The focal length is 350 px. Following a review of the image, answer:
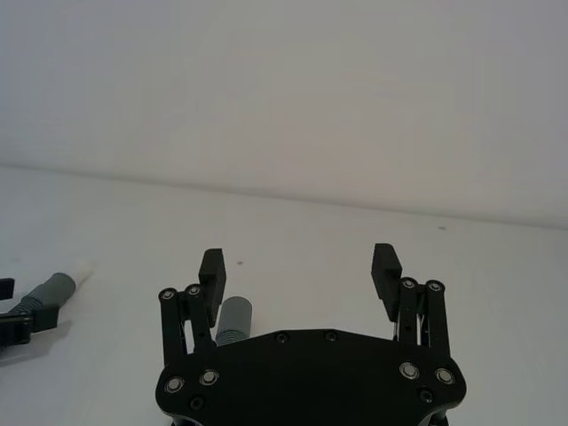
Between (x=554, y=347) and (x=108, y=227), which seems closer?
(x=554, y=347)

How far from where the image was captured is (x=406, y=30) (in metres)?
0.363

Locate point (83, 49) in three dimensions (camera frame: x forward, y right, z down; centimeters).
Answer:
(44.7, -26.1, -21.2)

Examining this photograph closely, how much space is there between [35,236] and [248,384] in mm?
421

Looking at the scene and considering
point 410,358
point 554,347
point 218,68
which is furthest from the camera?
point 218,68

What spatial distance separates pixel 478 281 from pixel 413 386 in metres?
0.321

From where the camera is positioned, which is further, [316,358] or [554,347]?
[554,347]

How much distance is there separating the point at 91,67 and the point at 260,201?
28.5 centimetres

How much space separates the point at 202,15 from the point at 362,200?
11.96 inches

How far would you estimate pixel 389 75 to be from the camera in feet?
1.285

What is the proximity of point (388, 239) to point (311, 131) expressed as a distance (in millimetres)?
166

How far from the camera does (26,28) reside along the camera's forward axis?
44.9 cm

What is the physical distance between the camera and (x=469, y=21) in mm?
348

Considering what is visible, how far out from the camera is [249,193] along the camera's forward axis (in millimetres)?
518

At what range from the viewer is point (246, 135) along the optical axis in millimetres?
469

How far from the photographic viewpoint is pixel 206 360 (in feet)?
0.359

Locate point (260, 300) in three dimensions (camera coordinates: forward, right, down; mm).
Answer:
(338, -25, 85)

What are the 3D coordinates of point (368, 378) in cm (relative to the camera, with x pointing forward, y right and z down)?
(10.1, 2.4, 4.8)

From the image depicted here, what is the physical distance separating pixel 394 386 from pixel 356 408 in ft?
0.044

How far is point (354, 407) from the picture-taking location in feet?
0.305

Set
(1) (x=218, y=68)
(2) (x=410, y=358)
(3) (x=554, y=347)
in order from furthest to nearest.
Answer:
(1) (x=218, y=68) → (3) (x=554, y=347) → (2) (x=410, y=358)

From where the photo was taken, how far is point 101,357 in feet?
0.930

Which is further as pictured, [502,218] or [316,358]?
[502,218]
